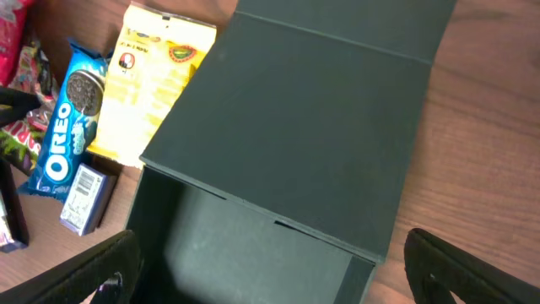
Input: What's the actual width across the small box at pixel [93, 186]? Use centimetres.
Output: To grasp the small box at pixel [93, 186], the gripper must open about 4.3 centimetres.
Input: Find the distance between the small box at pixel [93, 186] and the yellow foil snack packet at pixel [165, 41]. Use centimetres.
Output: Going straight from the small box at pixel [93, 186] to the yellow foil snack packet at pixel [165, 41] covers 18.0 centimetres.
